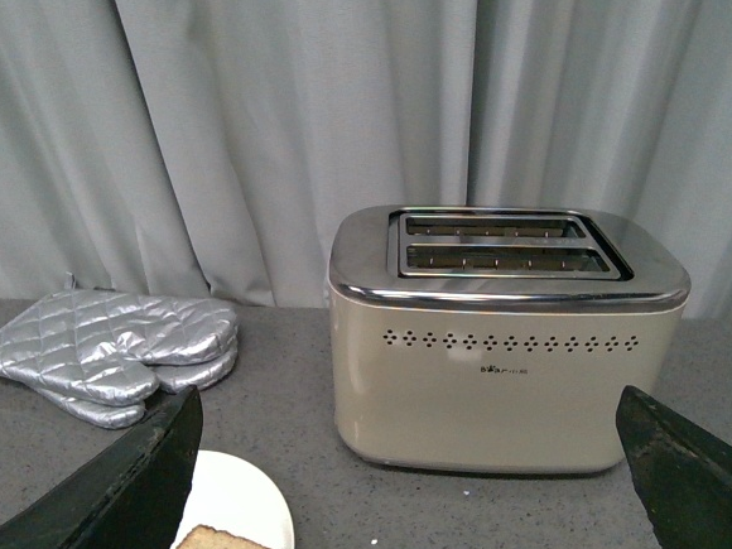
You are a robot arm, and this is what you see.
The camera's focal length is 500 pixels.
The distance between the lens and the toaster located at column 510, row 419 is 36.2 centimetres.
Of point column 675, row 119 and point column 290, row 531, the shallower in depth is point column 290, row 531.
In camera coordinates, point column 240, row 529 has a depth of 36.4 centimetres.
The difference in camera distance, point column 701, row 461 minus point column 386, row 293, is -24.5 centimetres.
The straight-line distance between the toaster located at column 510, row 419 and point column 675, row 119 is 39.5 centimetres.
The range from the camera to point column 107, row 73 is 49.2 centimetres.
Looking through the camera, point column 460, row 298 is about 31.7 centimetres away.
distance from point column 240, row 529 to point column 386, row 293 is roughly 21.1 centimetres
